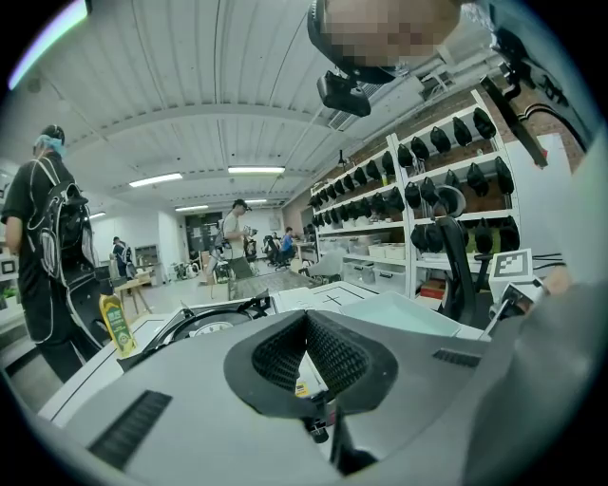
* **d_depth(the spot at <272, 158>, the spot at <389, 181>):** 1.5 metres
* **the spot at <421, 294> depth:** 1.3 metres
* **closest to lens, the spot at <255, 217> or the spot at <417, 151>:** The spot at <417, 151>
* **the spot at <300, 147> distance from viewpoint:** 2.9 metres
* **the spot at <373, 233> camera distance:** 2.1 metres
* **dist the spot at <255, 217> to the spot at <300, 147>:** 2.8 metres
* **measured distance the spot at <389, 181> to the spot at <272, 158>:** 2.7 metres
